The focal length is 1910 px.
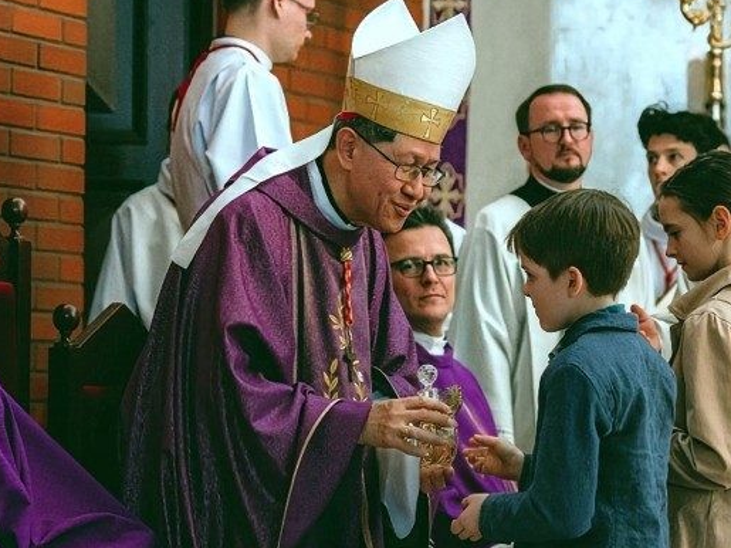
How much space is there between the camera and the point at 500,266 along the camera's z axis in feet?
21.0

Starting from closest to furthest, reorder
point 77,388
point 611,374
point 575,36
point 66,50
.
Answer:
point 611,374, point 77,388, point 66,50, point 575,36

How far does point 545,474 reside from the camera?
12.9 ft

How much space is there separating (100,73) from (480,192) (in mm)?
2298

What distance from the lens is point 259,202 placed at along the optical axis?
14.8ft

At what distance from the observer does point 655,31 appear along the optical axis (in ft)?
30.5

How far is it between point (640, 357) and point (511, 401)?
7.63 ft

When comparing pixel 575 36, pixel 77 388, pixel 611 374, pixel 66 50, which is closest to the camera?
pixel 611 374

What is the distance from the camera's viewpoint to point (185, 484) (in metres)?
4.39

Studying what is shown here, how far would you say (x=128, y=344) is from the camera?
17.0 ft

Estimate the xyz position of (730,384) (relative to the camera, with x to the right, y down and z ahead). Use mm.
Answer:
(846, 255, 4406)

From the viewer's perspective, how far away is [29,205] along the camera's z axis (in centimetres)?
594

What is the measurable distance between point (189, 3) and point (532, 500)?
3690 mm

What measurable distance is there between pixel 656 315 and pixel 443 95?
1111 millimetres

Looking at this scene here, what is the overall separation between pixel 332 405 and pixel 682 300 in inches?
37.9

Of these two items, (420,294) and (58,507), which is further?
(420,294)

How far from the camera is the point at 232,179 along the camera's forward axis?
4637 mm

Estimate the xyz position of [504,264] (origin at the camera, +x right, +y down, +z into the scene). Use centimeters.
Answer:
(47, -3, 640)

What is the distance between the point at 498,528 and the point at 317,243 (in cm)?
93

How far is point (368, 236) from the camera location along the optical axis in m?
4.80

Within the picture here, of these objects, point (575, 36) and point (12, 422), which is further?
point (575, 36)

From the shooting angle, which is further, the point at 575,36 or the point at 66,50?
the point at 575,36

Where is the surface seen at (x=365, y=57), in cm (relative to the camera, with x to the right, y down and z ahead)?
(0, -52, 460)
